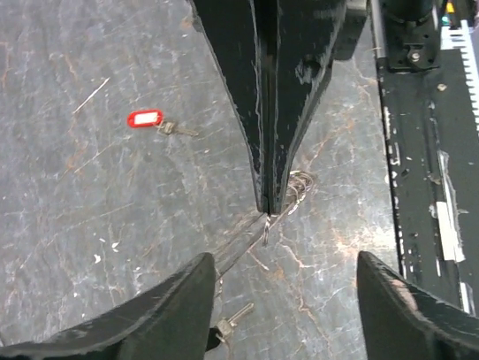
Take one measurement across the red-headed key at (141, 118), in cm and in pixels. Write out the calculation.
Physical size ≈ 4.9 cm
Endpoints: (127, 119), (162, 117)
Apparent size = √((162 - 127)² + (119 - 117)²) = 35 px
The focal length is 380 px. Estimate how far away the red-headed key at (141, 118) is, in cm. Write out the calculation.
Distance = focal length × physical size / apparent size = 380 × 4.9 / 35 = 53.2 cm
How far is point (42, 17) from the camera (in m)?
0.57
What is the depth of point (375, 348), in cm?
11.6
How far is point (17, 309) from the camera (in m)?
0.43
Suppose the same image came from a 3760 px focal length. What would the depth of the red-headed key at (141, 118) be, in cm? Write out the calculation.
Distance = focal length × physical size / apparent size = 3760 × 4.9 / 35 = 526.4 cm
